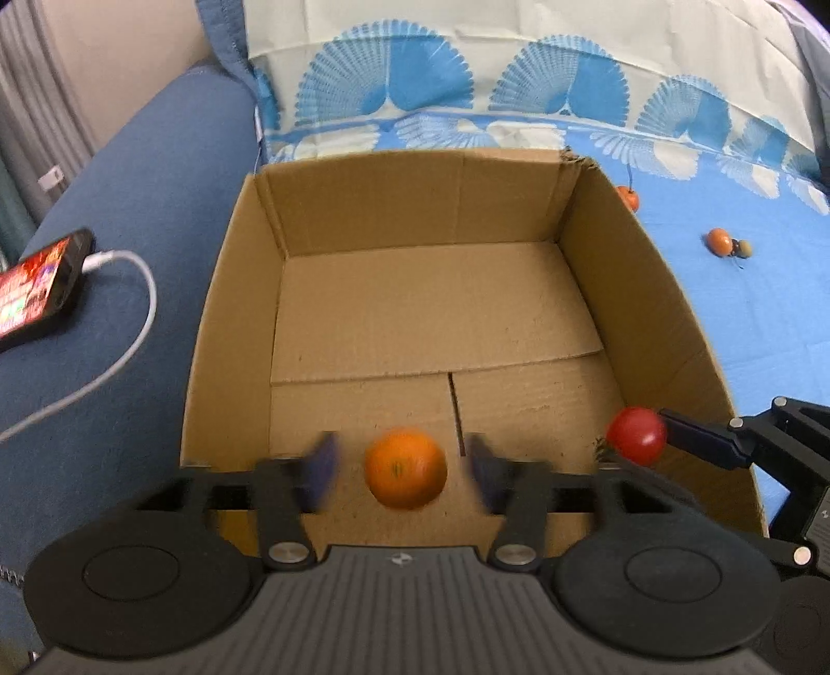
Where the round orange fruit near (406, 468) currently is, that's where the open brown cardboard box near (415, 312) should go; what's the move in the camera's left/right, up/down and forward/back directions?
0.3 in left, 2.7 in down, 7.5 in back
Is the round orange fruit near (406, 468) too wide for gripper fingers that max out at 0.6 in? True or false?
true
